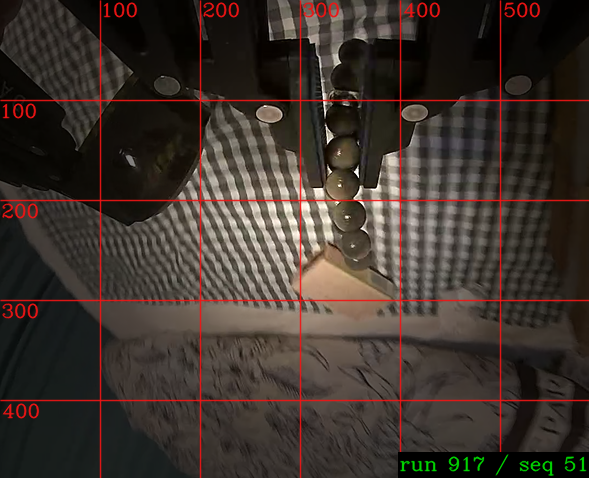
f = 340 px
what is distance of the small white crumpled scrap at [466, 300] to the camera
around 36.5 cm
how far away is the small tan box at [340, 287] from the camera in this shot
around 38.9 cm
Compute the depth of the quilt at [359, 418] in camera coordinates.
around 44.6 cm
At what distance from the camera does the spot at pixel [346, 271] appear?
around 37.2 cm
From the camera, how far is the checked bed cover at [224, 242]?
around 43.0 cm
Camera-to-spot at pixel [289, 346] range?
around 52.9 cm
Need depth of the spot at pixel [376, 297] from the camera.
around 38.9 cm
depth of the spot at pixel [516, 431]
around 33.3 cm
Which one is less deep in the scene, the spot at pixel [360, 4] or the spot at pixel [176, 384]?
the spot at pixel [360, 4]
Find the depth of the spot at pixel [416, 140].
around 26.7 cm
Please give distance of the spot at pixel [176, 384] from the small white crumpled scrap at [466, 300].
around 55.9 cm
